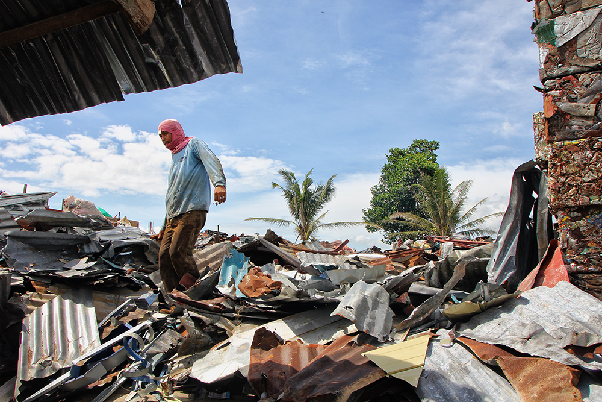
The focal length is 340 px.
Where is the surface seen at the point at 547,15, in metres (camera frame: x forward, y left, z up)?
(2.84, -2.03, 1.52)

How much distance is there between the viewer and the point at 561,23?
2762 millimetres

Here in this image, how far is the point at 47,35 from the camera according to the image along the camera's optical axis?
2.17 metres

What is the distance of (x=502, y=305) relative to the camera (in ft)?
7.77

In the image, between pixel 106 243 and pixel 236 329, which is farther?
pixel 106 243

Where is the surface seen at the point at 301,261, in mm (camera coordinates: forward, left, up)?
(4777, -4, -834)

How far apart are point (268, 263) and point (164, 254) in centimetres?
182

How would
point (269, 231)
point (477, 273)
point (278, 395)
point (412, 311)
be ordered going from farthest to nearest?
1. point (269, 231)
2. point (477, 273)
3. point (412, 311)
4. point (278, 395)

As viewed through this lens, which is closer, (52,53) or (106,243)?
(52,53)

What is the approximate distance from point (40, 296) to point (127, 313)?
0.95m

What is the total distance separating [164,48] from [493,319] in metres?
2.72

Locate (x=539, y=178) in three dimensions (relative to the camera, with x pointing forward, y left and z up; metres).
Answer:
(3.39, -2.34, 0.22)

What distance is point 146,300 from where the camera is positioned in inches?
131

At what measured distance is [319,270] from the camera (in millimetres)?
3879

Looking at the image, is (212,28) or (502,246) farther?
(502,246)

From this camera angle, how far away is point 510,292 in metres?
3.08

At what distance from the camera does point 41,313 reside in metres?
2.77

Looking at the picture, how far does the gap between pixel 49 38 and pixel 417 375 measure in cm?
289

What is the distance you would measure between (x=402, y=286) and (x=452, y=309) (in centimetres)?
69

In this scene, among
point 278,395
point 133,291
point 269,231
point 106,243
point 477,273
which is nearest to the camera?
point 278,395

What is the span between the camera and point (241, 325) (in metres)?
2.67

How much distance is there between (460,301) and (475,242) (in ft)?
18.4

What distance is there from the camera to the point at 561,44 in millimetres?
2760
